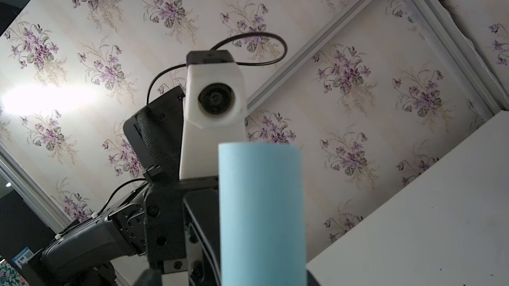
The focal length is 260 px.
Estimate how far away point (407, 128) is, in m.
0.664
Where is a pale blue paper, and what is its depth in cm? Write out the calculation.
Position in the image: (263, 250)
Edge pixels: (221, 258), (305, 254)
Apparent span = √((305 − 221)² + (258 − 254)²) = 84 px
Real span ≈ 2.4 cm
Depth = focal length × real span ÷ apparent span = 260 × 2.4 ÷ 84 = 7.4 cm
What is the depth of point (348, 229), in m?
0.711
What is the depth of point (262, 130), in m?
0.693
